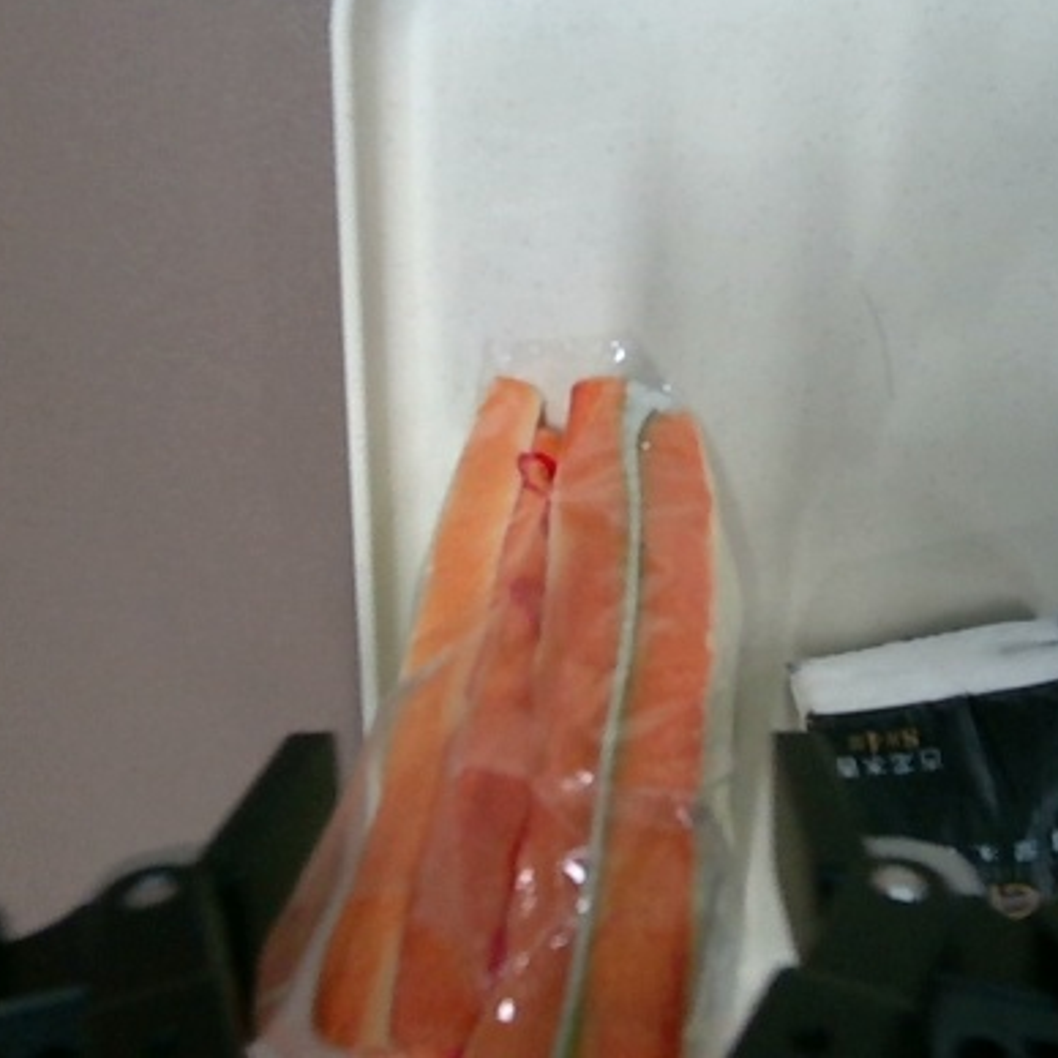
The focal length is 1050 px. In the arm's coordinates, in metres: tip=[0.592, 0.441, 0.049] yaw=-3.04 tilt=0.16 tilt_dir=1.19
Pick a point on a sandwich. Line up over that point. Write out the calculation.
Sandwich: pixel (563, 704)
Going straight down, the gripper lands at: (562, 766)
Gap right in the picture ≈ 0.002 m
Gap up in the picture ≈ 0.016 m
Picture right, in the arm's axes = (cos(yaw), sin(yaw)) = (cos(-3.04), sin(-3.04)) = (-0.995, -0.101)
Picture up, in the arm's axes = (-sin(yaw), cos(yaw)) = (0.101, -0.995)
Move = gap right × picture right + gap up × picture up = 0.002 × (-0.995, -0.101) + 0.016 × (0.101, -0.995) = (0.000, -0.016) m
New position = tip + move = (0.592, 0.441) + (0.000, -0.016) = (0.592, 0.425) m
Length of the move = √(0.000² + (-0.016)²) = 0.016 m
Lined up already (within 0.02 m)? 0.016 < 0.02, so yes
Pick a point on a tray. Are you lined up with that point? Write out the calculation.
Tray: pixel (972, 159)
Going straight down, the gripper lands at: (562, 766)
Gap right in the picture ≈ 0.066 m
Gap up in the picture ≈ 0.084 m
Picture right, in the arm's axes = (cos(yaw), sin(yaw)) = (cos(-3.04), sin(-3.04)) = (-0.995, -0.101)
Picture up, in the arm's axes = (-sin(yaw), cos(yaw)) = (0.101, -0.995)
Move = gap right × picture right + gap up × picture up = 0.066 × (-0.995, -0.101) + 0.084 × (0.101, -0.995) = (-0.057, -0.090) m
New position = tip + move = (0.592, 0.441) + (-0.057, -0.090) = (0.535, 0.351) m
Length of the move = √((-0.057)² + (-0.090)²) = 0.107 m
Lined up (within 0.02 m)? 0.107 ≥ 0.02, so no
